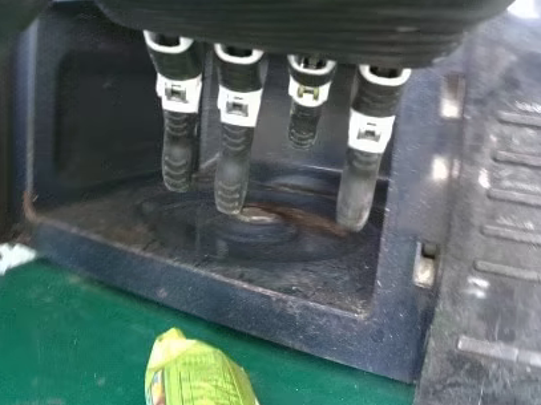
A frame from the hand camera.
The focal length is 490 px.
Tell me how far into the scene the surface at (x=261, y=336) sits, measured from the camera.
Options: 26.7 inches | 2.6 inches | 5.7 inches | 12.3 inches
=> 12.3 inches
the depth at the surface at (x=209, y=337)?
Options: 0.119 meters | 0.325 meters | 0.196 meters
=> 0.325 meters
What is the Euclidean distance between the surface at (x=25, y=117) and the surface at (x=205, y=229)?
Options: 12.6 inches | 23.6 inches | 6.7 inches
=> 6.7 inches
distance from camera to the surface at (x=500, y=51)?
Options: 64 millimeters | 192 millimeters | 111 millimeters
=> 192 millimeters
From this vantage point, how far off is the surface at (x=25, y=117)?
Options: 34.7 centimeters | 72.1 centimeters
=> 34.7 centimeters
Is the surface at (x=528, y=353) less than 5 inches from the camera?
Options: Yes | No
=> No
